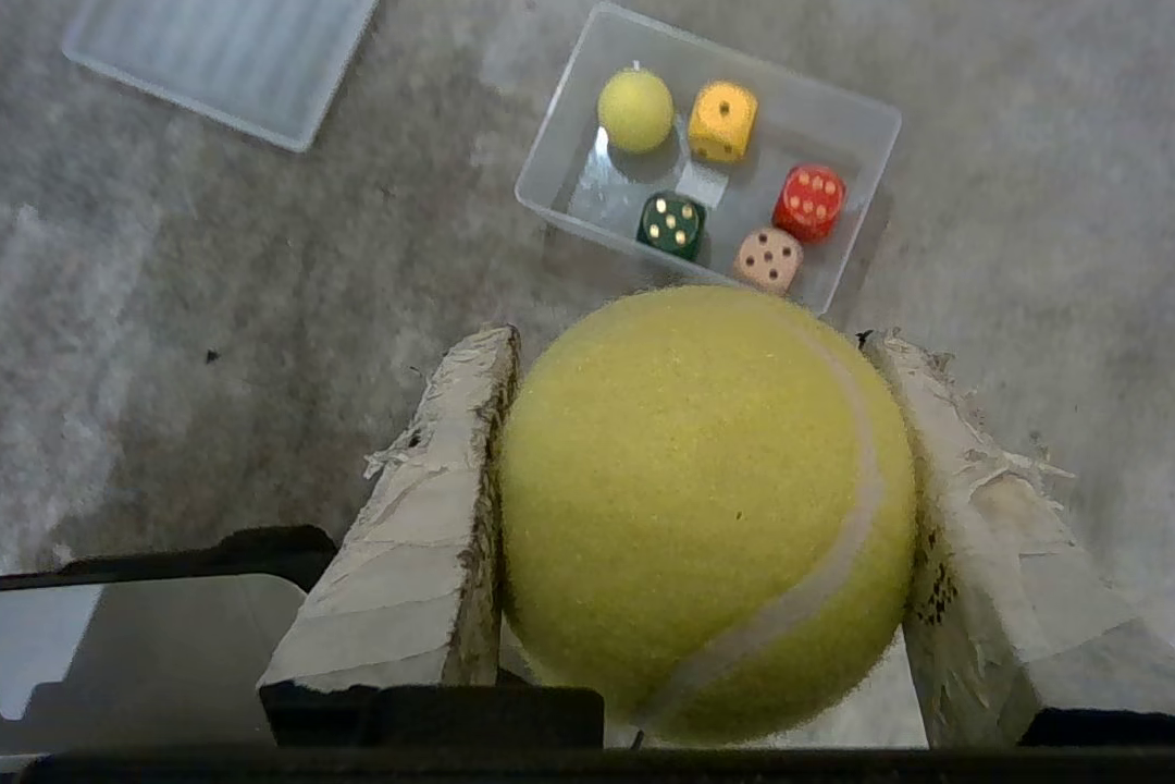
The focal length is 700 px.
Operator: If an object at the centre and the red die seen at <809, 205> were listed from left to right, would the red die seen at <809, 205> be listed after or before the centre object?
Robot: after
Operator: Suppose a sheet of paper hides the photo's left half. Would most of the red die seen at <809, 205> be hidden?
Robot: no
